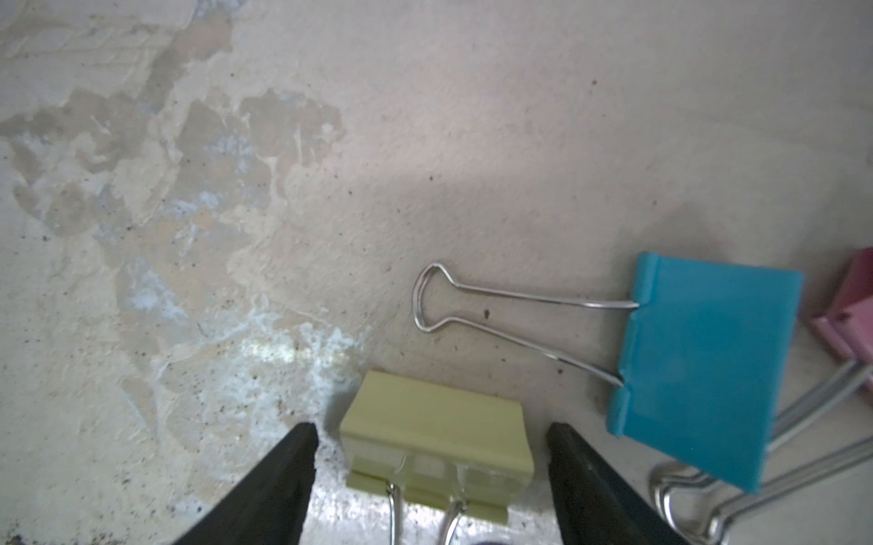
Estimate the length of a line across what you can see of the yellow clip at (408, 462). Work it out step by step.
True size ≈ 5.0 cm
Endpoints: (343, 448), (523, 488)
Apparent size = √((523 - 343)² + (488 - 448)²) = 184 px
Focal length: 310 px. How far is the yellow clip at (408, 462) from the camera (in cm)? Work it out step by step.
Depth = focal length · true size / apparent size = 310 · 5.0 / 184 = 8.4 cm
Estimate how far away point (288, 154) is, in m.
0.107
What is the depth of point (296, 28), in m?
0.107
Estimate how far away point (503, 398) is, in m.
0.100
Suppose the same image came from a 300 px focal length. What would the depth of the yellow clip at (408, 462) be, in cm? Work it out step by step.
Depth = focal length · true size / apparent size = 300 · 5.0 / 184 = 8.2 cm
